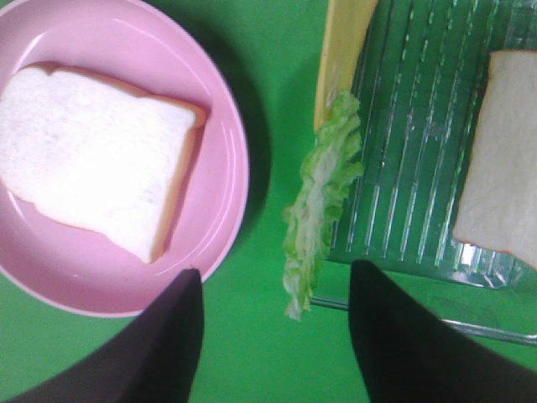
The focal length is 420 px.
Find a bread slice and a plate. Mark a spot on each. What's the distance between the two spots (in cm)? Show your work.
Bread slice: at (96, 150), depth ≈ 26.9 cm
Plate: at (123, 39), depth ≈ 26.8 cm
Gap across the image ≈ 7.2 cm
Depth gap = 26.9 - 26.8 = 0.1 cm
Straight-line distance = sqrt(gap across the image^2 + depth gap^2) = sqrt(7.2^2 + 0.1^2) = 7.2 cm
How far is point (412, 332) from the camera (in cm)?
8.1
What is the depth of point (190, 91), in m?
0.269
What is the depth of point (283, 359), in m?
0.303
